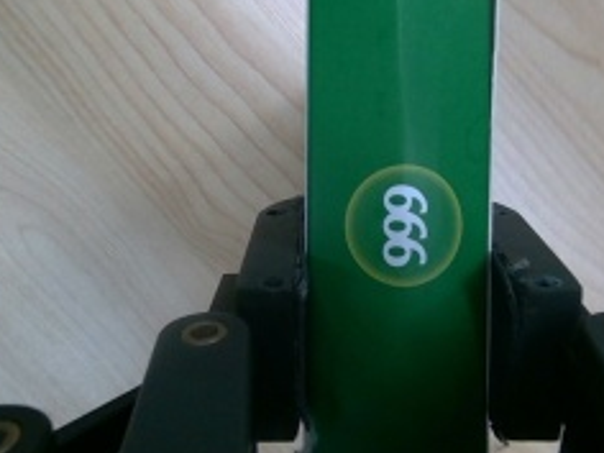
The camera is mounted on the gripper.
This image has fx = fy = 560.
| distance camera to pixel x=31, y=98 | 22.6 cm |
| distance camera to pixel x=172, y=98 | 22.7 cm |
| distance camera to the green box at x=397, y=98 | 8.5 cm |
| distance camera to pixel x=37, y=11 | 22.2 cm |
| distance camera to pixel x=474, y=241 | 8.5 cm |
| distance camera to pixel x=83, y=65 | 22.5 cm |
